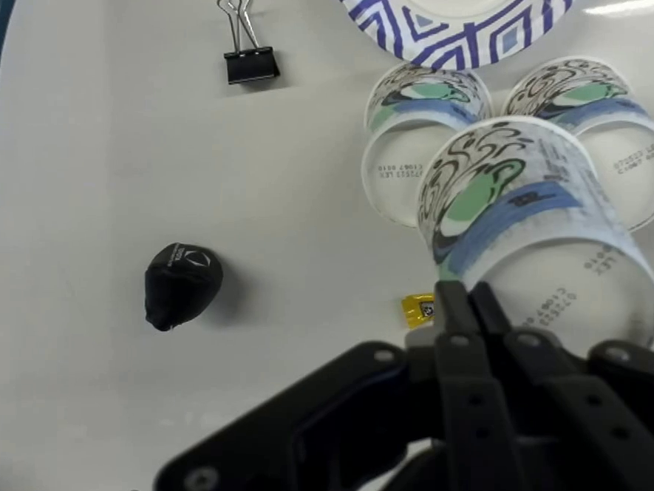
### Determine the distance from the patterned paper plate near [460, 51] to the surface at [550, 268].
7.8 inches.

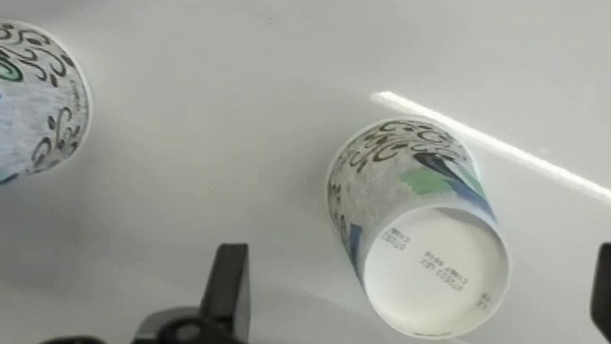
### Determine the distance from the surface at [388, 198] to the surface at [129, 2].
7.0 inches.

